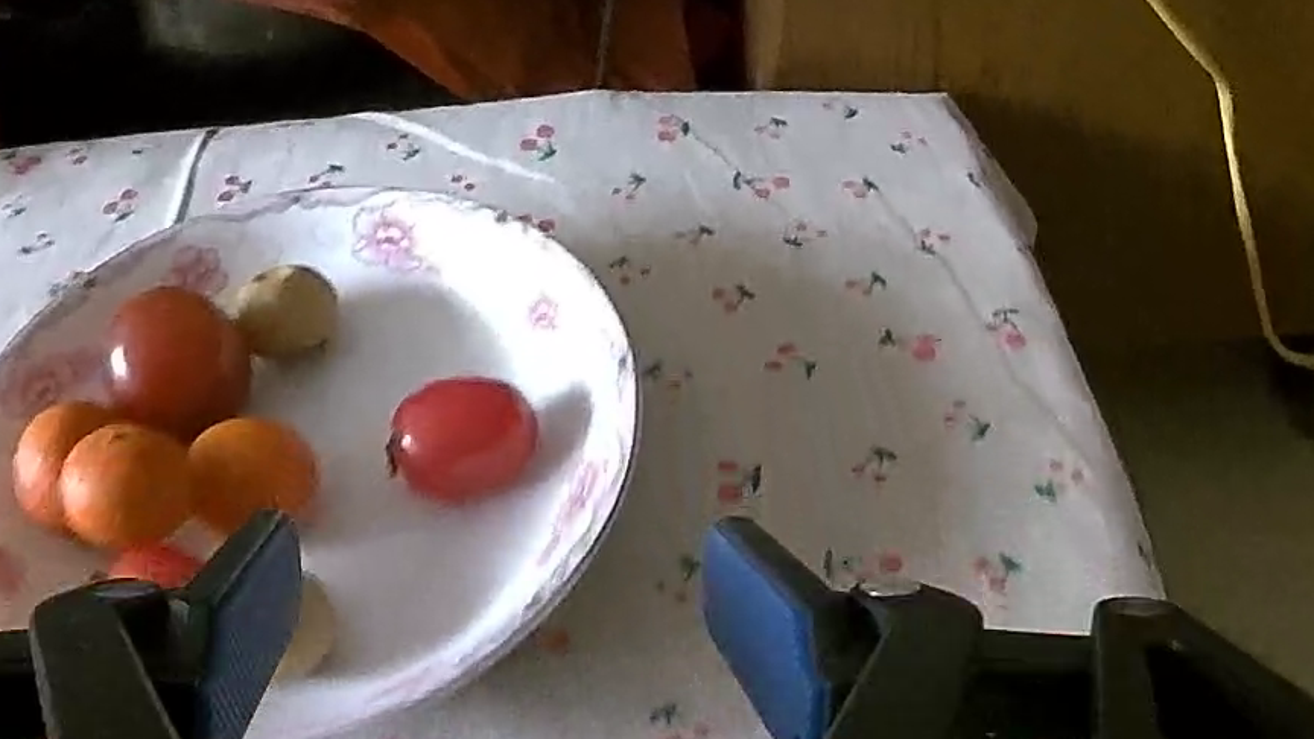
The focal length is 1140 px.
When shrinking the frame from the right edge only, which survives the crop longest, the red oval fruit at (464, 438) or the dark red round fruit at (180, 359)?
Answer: the dark red round fruit
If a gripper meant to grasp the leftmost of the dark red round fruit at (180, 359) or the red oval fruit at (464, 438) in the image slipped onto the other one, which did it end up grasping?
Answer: the red oval fruit
